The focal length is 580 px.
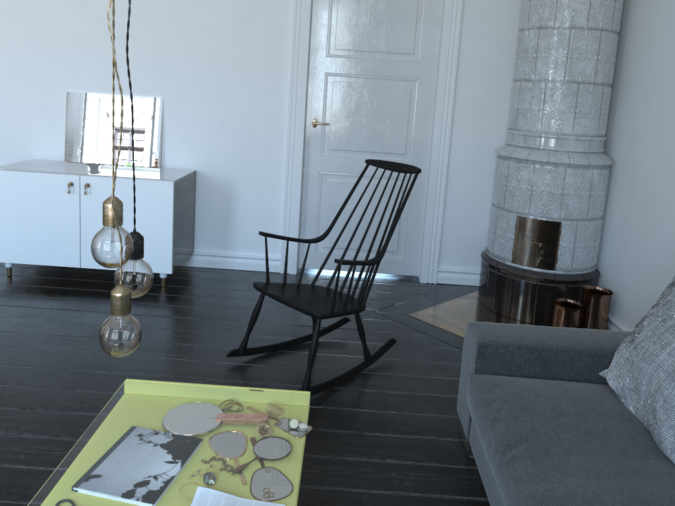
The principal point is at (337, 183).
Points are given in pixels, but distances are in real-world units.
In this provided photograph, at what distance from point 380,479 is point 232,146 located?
2.68 metres

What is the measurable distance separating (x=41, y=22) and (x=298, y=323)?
110 inches

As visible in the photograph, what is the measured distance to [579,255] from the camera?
11.8 feet

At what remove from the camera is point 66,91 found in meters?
4.18

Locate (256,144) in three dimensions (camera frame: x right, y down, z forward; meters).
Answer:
(-0.59, -0.28, 4.21)

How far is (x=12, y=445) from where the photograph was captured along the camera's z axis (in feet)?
7.01

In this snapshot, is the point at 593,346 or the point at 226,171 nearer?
the point at 593,346

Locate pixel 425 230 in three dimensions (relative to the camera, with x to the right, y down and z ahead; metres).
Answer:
(0.64, 0.34, 4.25)

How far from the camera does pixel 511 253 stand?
370 cm

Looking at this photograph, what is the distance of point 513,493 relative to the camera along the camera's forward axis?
156cm

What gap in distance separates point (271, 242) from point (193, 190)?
5.57 m

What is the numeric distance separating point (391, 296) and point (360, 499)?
2.06 meters

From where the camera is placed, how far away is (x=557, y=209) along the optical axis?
3531 mm

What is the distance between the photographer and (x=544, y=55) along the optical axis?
3511 mm

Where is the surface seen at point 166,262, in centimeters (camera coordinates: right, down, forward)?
(-111, 51, 378)

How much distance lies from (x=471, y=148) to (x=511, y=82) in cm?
54

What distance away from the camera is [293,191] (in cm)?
423

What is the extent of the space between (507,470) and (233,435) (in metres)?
8.91

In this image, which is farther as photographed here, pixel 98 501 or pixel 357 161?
pixel 98 501

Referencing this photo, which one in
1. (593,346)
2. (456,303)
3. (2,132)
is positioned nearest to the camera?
(593,346)

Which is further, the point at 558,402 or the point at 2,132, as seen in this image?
the point at 2,132

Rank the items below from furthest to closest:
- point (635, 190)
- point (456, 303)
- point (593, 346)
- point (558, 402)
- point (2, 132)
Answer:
point (2, 132) > point (456, 303) > point (635, 190) > point (593, 346) > point (558, 402)

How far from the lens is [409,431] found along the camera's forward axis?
2392mm
